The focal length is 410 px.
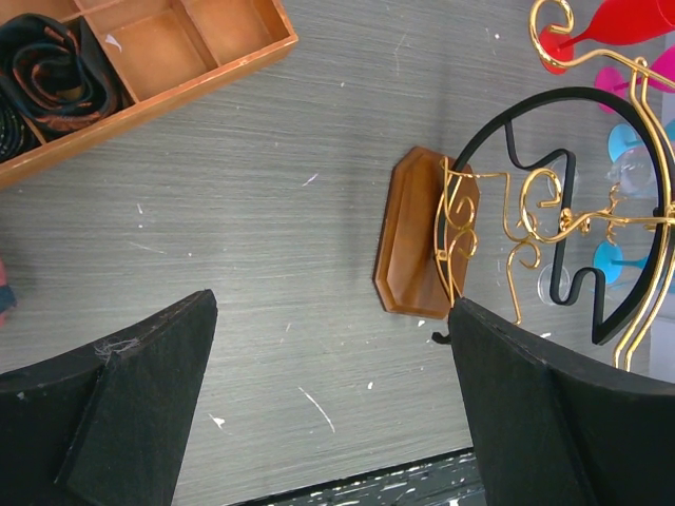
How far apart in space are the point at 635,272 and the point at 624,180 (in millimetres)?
276

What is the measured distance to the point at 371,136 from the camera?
1.684 feet

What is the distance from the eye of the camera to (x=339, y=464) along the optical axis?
51.8 centimetres

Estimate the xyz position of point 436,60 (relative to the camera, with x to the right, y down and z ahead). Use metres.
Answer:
(0.131, -0.259, 0.546)

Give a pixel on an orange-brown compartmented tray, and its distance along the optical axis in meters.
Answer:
(158,42), 0.411 meters

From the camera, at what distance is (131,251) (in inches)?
16.32

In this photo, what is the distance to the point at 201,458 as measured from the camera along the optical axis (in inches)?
17.76

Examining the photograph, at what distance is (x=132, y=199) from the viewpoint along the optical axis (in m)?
0.41

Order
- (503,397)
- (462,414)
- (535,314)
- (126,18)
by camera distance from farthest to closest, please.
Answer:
(535,314)
(462,414)
(126,18)
(503,397)

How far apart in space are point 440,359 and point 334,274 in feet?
0.66

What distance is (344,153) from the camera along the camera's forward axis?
500mm

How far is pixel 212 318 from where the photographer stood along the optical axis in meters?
0.15

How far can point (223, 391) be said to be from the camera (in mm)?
457

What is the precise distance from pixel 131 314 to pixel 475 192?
0.45 metres

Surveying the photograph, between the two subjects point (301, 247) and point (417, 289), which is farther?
point (417, 289)

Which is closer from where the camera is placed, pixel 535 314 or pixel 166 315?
pixel 166 315

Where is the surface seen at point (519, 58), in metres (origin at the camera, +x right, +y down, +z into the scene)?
(0.267, -0.289, 0.602)

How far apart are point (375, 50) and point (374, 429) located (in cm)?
48.3
